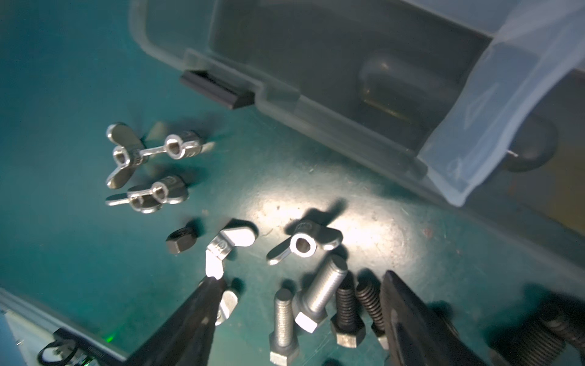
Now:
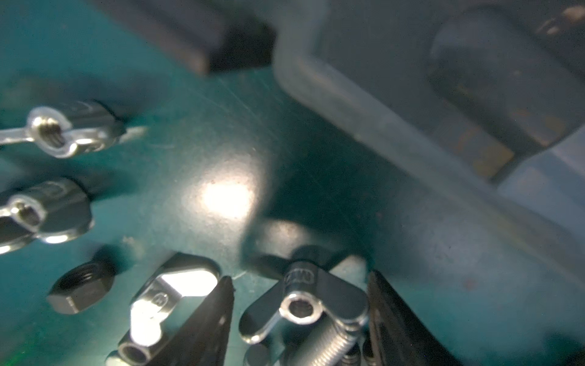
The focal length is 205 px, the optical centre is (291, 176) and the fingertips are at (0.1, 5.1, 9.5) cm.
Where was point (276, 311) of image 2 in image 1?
[288, 247]
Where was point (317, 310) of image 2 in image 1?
[312, 245]
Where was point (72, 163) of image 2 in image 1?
[177, 166]
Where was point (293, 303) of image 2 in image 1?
[298, 242]
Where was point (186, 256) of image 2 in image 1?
[237, 220]
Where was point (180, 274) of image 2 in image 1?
[233, 230]
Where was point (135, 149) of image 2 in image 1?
[208, 154]
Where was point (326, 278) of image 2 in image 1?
[320, 228]
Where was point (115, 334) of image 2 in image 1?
[195, 281]
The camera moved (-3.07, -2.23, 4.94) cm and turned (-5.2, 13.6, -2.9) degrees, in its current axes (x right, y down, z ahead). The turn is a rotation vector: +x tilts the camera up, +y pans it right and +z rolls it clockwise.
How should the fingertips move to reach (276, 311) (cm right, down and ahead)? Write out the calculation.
Same point in image 1: (288, 247)
Lens distortion: small
Corrected for the turn = (288, 247) rotated by (5.2, -13.6, 2.9) degrees = (236, 227)
Shift in y = 227 - 311 = -84 px
Pixels from centre = 227 - 176 = 51 px
Depth = (focal length * move down - pixels from centre * move ahead) / shift = (205 * (-2.23) - 51 * 4.94) / (-84) = (-457.15 - 251.94) / (-84) = -709.09 / (-84) = 8.4 cm
Right of the camera: about -0.6 cm
Down from the camera: about 5.2 cm
From the fingertips = (right, down, depth) - fingertips = (-0.6, 5.2, 8.4) - (0.1, 5.1, 9.5) = (-0.7, 0.1, -1.1) cm
Between the fingers? yes
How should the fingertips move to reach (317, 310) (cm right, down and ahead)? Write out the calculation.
Same point in image 1: (312, 245)
Lens distortion: small
Corrected for the turn = (312, 245) rotated by (5.2, -13.6, 2.9) degrees = (260, 225)
Shift in y = 225 - 310 = -85 px
Pixels from centre = 225 - 176 = 49 px
Depth = (focal length * move down - pixels from centre * move ahead) / shift = (205 * (-2.23) - 49 * 4.94) / (-85) = (-457.15 - 242.06) / (-85) = -699.21 / (-85) = 8.2 cm
Right of the camera: about 1.1 cm
Down from the camera: about 5.0 cm
From the fingertips = (right, down, depth) - fingertips = (1.1, 5.0, 8.2) - (0.1, 5.1, 9.5) = (1.0, -0.1, -1.3) cm
Between the fingers? yes
